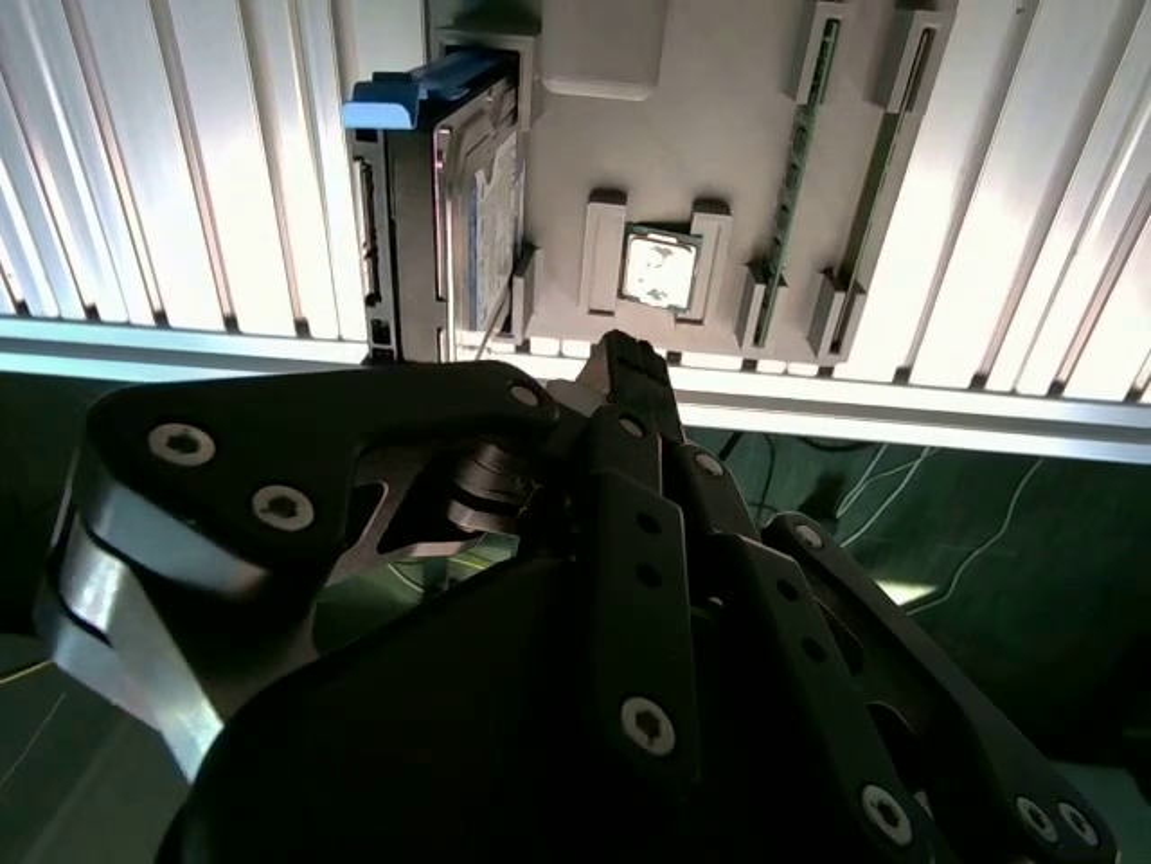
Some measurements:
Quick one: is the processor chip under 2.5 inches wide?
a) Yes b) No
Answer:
a
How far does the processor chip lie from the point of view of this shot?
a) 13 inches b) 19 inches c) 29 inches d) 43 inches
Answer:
a
